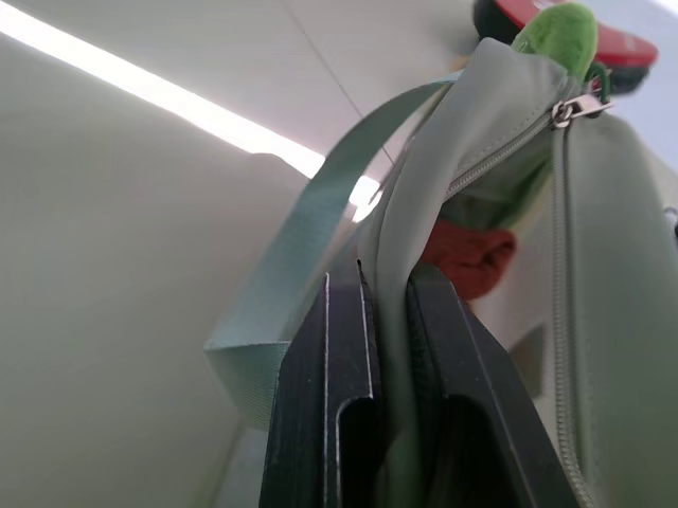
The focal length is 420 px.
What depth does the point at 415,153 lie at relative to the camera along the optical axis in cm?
9.6

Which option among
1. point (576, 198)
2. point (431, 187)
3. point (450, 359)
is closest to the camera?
point (450, 359)

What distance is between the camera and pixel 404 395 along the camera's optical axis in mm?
67

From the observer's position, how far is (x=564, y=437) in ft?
0.25

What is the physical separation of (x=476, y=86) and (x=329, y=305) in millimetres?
73

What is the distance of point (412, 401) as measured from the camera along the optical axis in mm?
66

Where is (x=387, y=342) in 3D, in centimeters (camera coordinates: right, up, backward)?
(0.9, -1.5, -7.2)

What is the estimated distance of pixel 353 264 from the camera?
0.09 meters

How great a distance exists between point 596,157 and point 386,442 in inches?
4.03

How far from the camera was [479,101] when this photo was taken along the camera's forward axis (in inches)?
4.11

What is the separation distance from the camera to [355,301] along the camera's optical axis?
2.79 inches

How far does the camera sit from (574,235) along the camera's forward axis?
0.346 feet

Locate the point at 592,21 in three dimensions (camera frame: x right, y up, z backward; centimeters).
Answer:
(8.8, 7.9, -14.4)

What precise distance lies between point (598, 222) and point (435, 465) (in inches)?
3.13

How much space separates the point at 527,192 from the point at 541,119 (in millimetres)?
21

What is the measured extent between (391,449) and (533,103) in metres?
0.10

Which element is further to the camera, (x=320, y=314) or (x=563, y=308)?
(x=563, y=308)

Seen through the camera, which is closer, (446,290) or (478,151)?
(446,290)

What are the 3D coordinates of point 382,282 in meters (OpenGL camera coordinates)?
(0.009, -0.006, -0.079)

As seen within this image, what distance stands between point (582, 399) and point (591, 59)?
0.384 ft

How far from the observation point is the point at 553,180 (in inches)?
4.58

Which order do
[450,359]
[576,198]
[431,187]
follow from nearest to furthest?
[450,359]
[431,187]
[576,198]

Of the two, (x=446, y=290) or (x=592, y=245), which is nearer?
(x=446, y=290)
